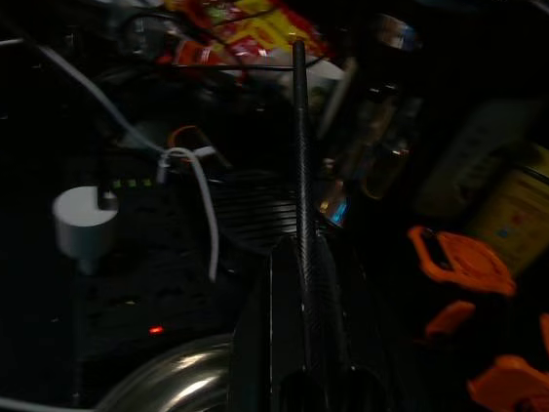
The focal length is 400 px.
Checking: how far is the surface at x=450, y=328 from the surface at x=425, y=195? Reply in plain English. Looks like 11.0 cm.
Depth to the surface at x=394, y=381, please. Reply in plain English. It's about 6.8 cm away.
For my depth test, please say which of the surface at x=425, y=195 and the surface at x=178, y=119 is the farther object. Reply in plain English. That would be the surface at x=178, y=119.
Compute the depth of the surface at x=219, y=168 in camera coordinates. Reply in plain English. The depth is 40.1 cm.
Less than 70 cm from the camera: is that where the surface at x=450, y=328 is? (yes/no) Yes.
